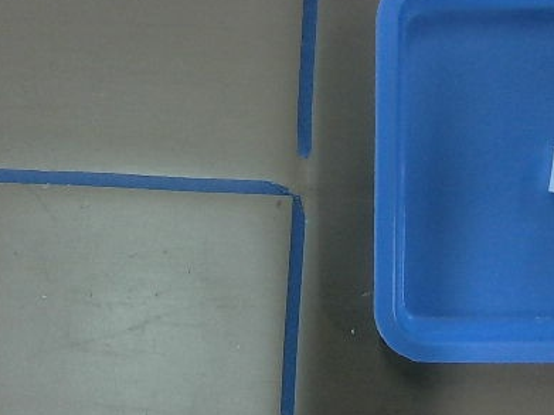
Work out how far the tray at (493, 285) is from the camera's viewpoint. Tell me briefly. That's 480 millimeters.
Using depth, how far is the point at (306, 193) from the point at (383, 94)? Tell me briefly. My estimate is 89 millimeters.
What is the depth value of the point at (320, 179)? Tell me briefly. 477 millimeters.
What's the distance to the point at (418, 356) from the camera position? Tell me briefly. Estimated at 454 millimeters.
How far away from the viewer does the point at (309, 363) sit? Tell me briefly. I'd say 487 millimeters.
